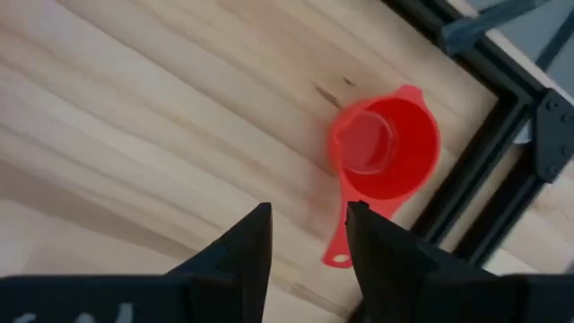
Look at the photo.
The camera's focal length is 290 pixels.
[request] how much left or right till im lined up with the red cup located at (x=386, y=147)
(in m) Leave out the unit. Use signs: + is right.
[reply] 0.077
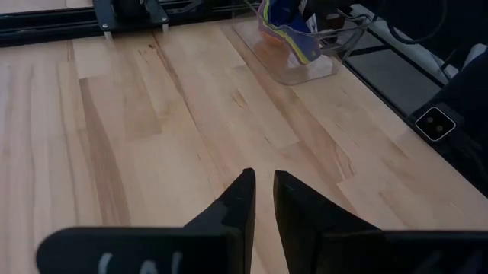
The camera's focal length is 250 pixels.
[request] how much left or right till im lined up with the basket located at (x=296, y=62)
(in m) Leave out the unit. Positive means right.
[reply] 0.089
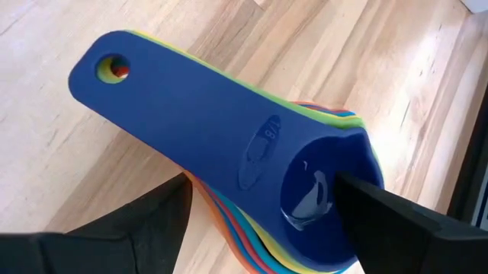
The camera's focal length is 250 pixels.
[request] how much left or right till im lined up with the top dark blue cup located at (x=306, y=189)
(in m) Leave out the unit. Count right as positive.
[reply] 0.016
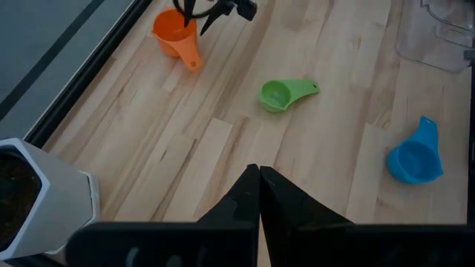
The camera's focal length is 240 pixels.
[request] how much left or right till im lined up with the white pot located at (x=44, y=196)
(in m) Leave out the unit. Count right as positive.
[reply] -0.219
